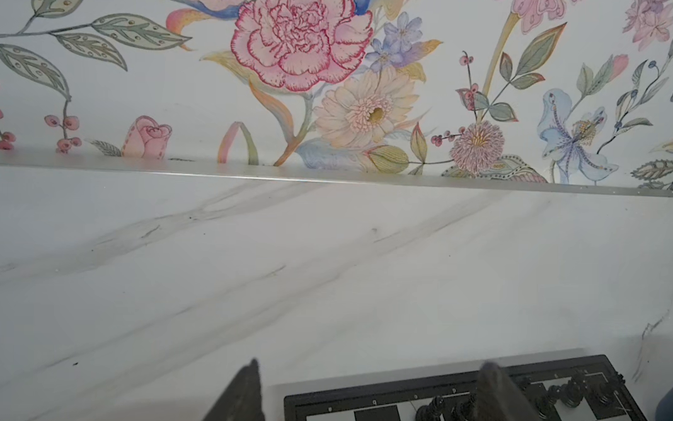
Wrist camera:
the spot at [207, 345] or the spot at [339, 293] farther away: the spot at [339, 293]
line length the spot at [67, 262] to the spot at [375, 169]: 14.8 in
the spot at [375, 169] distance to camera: 24.3 in
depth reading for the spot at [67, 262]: 16.0 in
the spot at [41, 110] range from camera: 19.0 in
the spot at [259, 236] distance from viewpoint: 18.5 in
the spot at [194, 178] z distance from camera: 20.0 in
